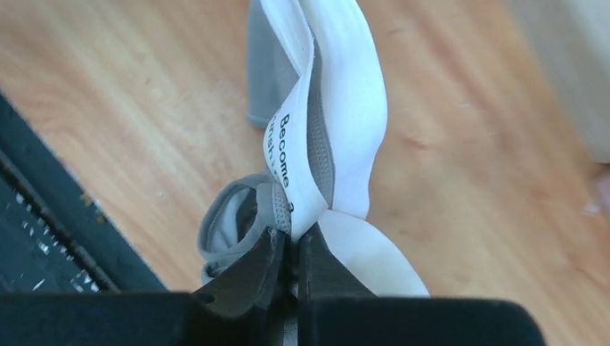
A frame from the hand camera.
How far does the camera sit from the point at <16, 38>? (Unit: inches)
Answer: 10.3 in
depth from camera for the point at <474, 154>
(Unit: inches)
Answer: 11.4 in
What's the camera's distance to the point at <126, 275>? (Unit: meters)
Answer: 0.269 m
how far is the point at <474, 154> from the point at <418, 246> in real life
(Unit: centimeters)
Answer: 8.2 cm
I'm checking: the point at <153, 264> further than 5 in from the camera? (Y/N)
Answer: Y
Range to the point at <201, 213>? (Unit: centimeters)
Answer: 27.0 cm
